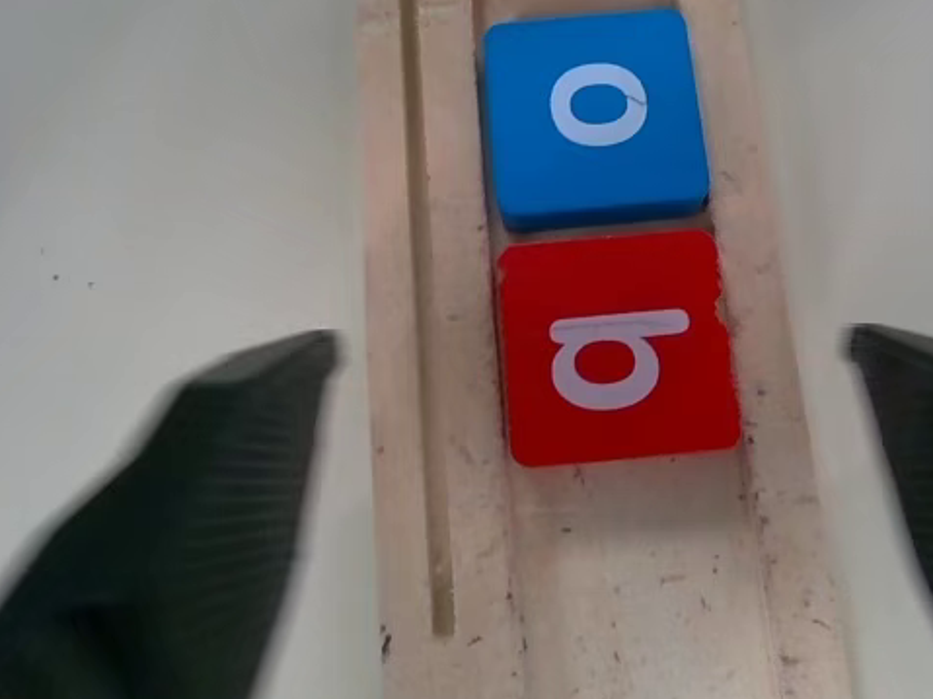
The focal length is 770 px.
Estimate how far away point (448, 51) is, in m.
0.118
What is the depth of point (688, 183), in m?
0.108
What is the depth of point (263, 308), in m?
0.121
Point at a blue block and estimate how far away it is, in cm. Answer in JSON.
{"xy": [591, 96], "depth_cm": 11.1}
